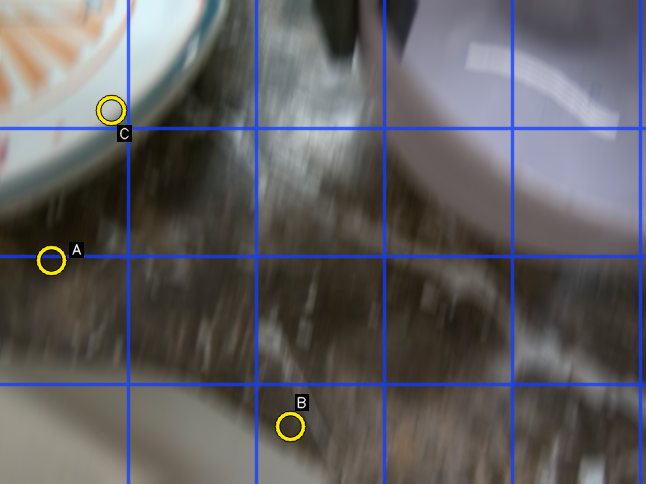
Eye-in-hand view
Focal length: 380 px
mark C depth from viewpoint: 4.6 inches
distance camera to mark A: 5.0 inches
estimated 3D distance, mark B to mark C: 3.9 inches
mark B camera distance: 4.4 inches
